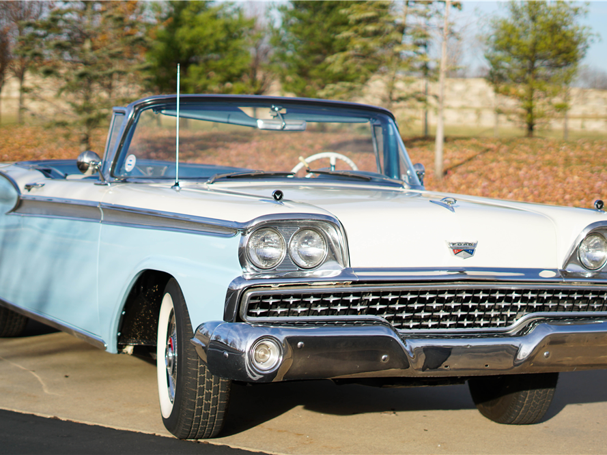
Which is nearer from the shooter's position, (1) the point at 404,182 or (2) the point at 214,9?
(1) the point at 404,182

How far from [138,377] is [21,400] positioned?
2.24 feet

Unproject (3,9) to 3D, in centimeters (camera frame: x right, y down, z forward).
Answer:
(-833, -606, 1944)

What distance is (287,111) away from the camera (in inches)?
164

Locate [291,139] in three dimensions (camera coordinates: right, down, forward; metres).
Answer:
(-0.07, -0.53, 4.23)

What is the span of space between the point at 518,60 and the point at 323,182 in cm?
2069

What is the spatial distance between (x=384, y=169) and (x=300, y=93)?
23752mm

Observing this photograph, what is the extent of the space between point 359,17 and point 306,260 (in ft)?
66.2

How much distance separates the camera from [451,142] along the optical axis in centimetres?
2195

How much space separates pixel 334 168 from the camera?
4292 millimetres

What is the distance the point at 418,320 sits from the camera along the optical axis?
8.72 ft

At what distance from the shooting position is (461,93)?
3668 cm

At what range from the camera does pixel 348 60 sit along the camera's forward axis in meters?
23.0

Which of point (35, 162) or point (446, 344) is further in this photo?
point (35, 162)

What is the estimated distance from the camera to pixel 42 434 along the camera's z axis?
3134 mm

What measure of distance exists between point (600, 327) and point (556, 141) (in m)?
18.9

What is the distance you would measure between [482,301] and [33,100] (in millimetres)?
19029

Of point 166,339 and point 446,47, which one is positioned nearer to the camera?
point 166,339

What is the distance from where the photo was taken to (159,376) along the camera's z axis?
3.25m

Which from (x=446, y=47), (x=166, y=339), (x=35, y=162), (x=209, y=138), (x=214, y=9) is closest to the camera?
(x=166, y=339)

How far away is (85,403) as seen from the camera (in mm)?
3640

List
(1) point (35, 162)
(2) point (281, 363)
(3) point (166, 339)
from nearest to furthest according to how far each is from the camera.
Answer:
(2) point (281, 363) → (3) point (166, 339) → (1) point (35, 162)

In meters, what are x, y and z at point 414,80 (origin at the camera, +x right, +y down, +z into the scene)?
(3.48, -4.61, 21.88)
